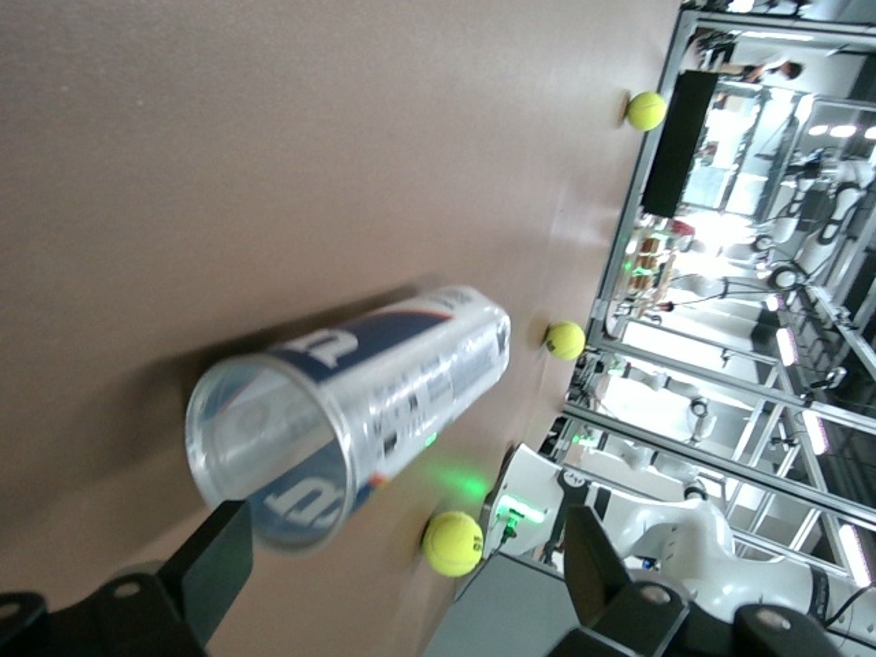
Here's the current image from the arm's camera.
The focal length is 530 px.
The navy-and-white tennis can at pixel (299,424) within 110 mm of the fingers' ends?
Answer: Yes.
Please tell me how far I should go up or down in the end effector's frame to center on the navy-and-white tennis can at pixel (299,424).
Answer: Up 25 mm.
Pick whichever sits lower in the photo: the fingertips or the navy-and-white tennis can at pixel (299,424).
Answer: The fingertips.
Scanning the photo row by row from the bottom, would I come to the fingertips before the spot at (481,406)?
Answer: Yes.
